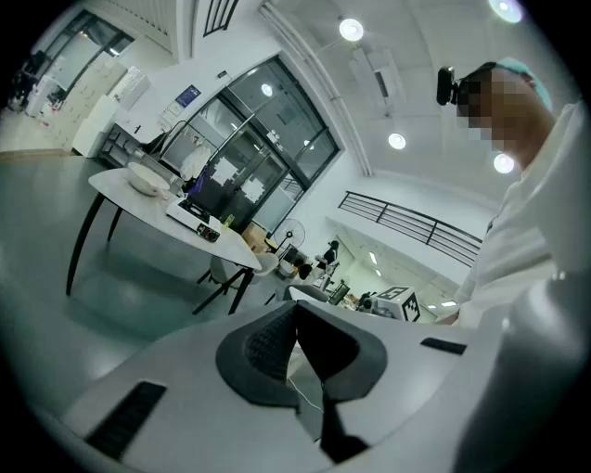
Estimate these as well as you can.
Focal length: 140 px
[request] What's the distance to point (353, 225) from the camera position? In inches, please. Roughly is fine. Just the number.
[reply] 163
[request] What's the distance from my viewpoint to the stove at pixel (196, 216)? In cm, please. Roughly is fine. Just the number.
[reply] 70
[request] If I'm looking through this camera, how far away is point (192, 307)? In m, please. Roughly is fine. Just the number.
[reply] 1.01
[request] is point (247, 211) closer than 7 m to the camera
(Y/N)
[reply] Y.
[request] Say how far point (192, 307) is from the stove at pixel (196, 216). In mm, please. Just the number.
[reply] 891
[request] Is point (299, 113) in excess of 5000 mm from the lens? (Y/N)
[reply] N.
